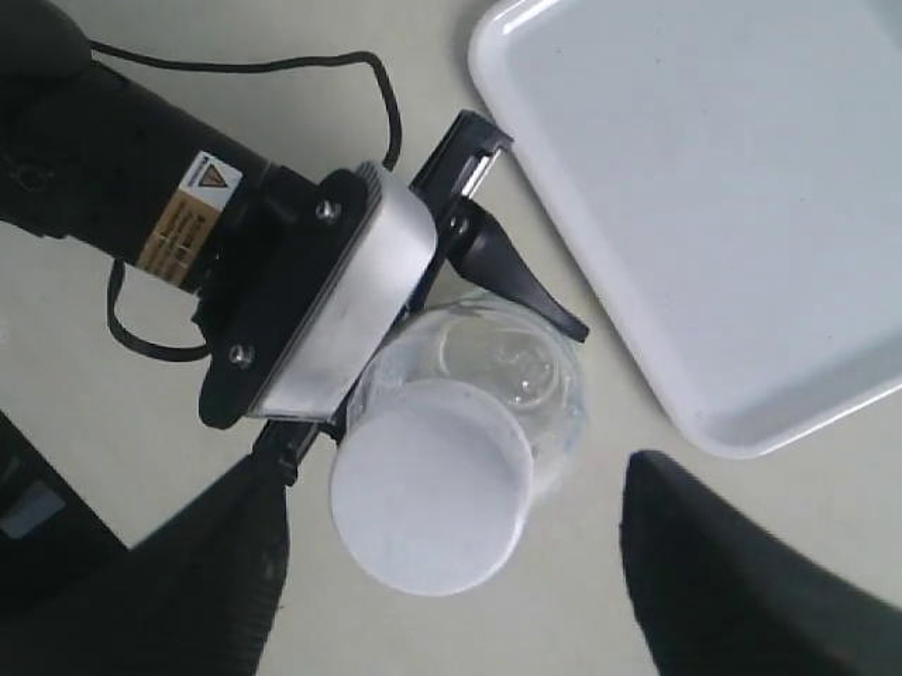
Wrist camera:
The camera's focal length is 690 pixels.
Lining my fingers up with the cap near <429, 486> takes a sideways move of 0.5 centimeters to the left.
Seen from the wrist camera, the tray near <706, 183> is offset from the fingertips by 12.8 centimeters to the right.
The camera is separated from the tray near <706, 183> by 34.3 centimeters.
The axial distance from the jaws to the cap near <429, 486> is 1.3 centimeters.
